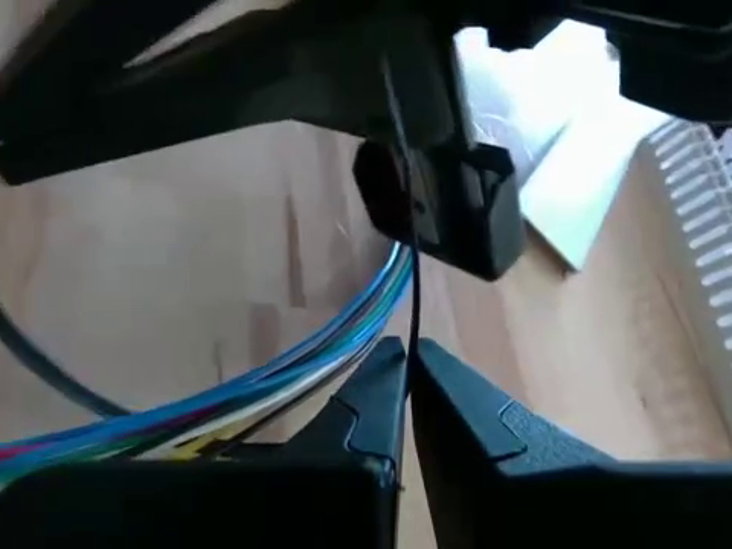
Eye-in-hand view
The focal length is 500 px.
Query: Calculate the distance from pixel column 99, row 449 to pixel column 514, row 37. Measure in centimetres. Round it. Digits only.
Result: 13
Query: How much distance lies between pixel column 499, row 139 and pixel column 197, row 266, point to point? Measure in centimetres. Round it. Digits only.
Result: 19
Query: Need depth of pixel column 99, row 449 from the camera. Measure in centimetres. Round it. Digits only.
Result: 11
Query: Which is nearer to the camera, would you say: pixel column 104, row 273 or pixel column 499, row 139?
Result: pixel column 104, row 273
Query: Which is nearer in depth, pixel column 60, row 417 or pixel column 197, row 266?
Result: pixel column 60, row 417
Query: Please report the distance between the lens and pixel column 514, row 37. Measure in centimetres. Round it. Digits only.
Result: 11
